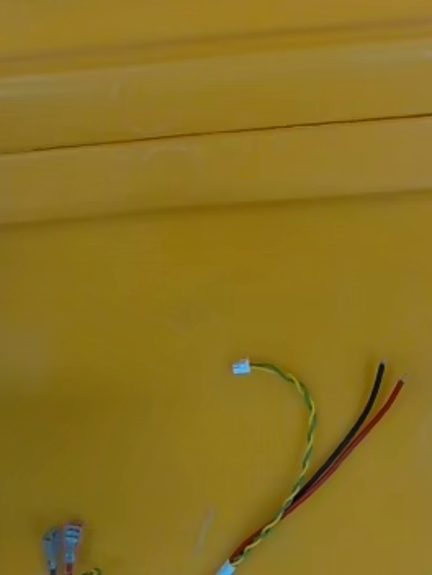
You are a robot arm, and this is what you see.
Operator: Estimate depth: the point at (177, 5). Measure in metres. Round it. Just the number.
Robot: 0.19
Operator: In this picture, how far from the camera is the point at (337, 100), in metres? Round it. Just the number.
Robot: 0.13
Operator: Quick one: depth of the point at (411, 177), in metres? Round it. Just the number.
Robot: 0.14
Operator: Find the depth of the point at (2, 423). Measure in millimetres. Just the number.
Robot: 237
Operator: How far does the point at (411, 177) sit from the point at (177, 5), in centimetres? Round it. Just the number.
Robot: 9
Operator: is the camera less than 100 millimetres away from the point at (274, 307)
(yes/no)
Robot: No
